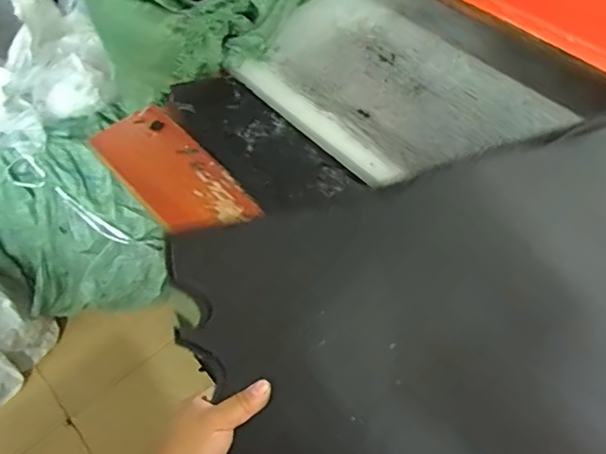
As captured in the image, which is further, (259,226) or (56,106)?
(56,106)

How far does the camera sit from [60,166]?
1.365 m

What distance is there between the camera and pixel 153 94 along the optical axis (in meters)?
1.033

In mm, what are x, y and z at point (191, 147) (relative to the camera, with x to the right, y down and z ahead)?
(-158, -114, 793)

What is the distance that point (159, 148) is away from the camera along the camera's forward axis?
79.3 centimetres

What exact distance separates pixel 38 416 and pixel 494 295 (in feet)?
4.622

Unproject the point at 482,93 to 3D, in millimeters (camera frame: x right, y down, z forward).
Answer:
(266, -198, 801)

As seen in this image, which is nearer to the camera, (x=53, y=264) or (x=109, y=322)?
(x=53, y=264)

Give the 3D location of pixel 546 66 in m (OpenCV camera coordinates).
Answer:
(0.350, -0.231, 0.769)

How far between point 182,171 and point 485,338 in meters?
0.451

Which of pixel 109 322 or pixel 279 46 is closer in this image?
pixel 279 46

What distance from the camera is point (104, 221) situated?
1459mm

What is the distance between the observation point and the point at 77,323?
5.456ft

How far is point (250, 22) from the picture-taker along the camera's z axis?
0.853 m

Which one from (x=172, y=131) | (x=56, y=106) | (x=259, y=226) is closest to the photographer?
(x=259, y=226)

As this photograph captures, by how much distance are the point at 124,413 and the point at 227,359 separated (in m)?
1.289

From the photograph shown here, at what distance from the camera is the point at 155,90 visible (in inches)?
40.42

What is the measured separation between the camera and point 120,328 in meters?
1.690

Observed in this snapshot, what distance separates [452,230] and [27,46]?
1116 millimetres

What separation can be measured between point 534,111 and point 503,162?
19.1 cm

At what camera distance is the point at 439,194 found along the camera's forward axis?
645mm

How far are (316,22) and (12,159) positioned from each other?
2.708 feet

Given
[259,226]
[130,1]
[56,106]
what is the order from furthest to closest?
[56,106] → [130,1] → [259,226]
